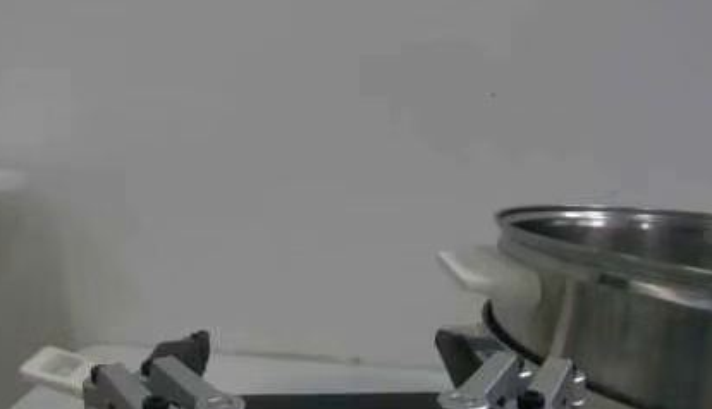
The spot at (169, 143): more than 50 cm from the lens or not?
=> Yes
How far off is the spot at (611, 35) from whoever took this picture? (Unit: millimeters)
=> 667 mm
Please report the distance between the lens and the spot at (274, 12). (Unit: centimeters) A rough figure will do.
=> 64 cm
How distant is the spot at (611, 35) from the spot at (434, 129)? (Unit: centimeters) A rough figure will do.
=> 22 cm
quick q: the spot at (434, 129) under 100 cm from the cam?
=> Yes
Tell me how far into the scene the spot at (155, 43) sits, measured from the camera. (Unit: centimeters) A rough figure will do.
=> 63 cm
